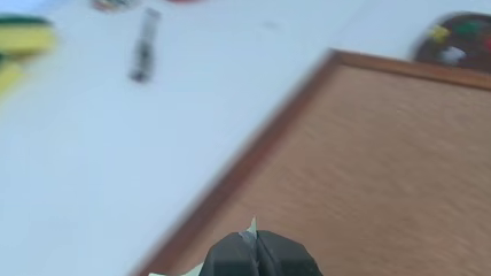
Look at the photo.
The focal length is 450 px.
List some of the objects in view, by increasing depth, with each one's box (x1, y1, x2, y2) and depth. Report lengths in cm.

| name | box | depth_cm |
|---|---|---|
| colorful push pin | [439, 46, 466, 66] | 34.6 |
| colorful push pin | [454, 21, 481, 37] | 36.6 |
| colorful push pin | [430, 25, 450, 43] | 37.1 |

